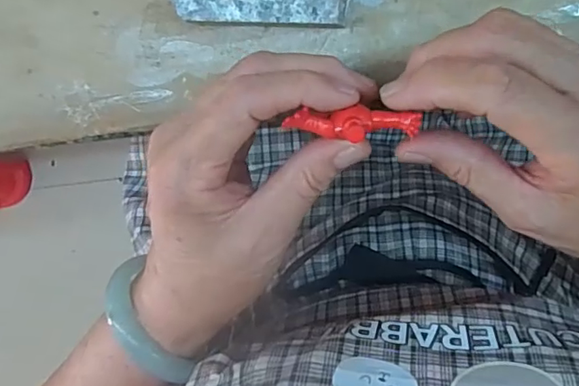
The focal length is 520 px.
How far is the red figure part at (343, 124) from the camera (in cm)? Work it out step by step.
Edges: (281, 125), (423, 116)
True span ≈ 5.4 cm
Span in the image = √((423 - 281)² + (125 - 116)²) = 142 px
Distance from the camera = focal length × true span / span in the image = 520 × 5.4 / 142 = 19.8 cm
